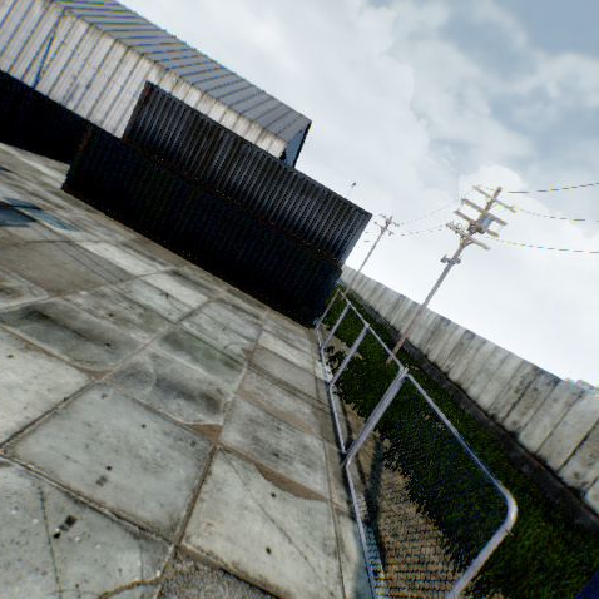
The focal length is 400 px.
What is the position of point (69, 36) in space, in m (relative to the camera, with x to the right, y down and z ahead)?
(-23.47, -26.56, 41.30)

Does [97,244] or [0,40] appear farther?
[0,40]

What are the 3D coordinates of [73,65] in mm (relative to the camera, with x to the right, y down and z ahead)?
(-23081, -23634, 41166)

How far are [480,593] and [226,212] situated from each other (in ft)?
49.7

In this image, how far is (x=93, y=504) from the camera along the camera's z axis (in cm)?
374

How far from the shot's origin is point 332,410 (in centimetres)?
989

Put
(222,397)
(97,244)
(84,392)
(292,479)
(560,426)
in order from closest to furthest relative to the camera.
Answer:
(84,392) → (292,479) → (222,397) → (97,244) → (560,426)

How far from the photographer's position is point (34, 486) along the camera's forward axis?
11.7ft

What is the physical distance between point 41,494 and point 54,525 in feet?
1.20

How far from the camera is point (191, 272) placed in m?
15.7

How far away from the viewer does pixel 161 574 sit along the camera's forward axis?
346 cm

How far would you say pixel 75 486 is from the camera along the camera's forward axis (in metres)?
3.82

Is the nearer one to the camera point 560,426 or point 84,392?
point 84,392

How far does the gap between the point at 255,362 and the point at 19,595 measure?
7.40m

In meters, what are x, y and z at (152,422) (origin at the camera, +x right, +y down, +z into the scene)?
(-2.07, 1.74, 5.45)

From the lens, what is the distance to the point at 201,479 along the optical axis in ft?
16.2

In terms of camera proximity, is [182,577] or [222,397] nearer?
[182,577]

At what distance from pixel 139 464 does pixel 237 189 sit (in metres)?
16.7

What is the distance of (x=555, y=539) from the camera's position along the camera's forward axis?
9453 millimetres

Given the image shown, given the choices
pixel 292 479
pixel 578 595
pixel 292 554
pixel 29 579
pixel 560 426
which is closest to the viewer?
pixel 578 595

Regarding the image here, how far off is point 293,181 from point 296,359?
10365 mm

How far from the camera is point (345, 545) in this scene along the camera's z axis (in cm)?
526

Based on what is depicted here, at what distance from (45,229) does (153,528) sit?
9.81 metres
